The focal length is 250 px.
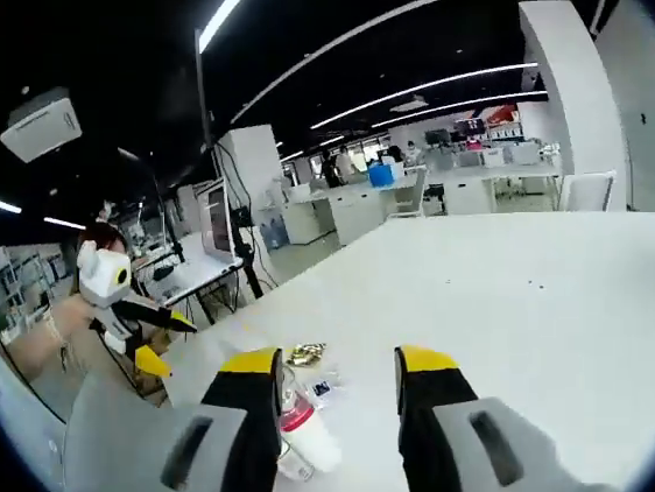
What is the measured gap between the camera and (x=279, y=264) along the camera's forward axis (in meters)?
3.317

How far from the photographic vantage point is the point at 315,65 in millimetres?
2830

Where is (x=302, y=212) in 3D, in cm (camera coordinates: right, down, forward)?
(-39.4, -51.9, 381.7)

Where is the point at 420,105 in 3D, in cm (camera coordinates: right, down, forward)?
(193.9, -298.3, 432.7)

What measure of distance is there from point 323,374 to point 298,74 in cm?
382.6

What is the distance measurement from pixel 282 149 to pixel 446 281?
5.043 m

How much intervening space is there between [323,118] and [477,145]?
10.339 ft

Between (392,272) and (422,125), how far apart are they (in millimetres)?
5190

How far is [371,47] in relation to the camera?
2470 mm

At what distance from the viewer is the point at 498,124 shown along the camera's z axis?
11.737ft

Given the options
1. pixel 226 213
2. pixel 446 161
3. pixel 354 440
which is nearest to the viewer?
pixel 354 440

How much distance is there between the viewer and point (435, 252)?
27.18 inches

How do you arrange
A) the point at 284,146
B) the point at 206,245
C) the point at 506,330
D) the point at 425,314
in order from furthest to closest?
the point at 284,146
the point at 206,245
the point at 425,314
the point at 506,330

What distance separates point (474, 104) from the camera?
389.3 centimetres

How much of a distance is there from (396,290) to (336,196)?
8.684 feet

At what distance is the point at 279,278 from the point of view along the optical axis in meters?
2.817

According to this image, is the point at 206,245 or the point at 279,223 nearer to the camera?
the point at 206,245

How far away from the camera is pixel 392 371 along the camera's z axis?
328mm

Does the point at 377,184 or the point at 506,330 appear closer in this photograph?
the point at 506,330

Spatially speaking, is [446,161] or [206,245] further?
[446,161]

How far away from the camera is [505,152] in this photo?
83.56 inches

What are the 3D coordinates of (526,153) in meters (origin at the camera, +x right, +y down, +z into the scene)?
(2.243, -1.044, 1.955)

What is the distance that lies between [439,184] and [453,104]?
3.572m
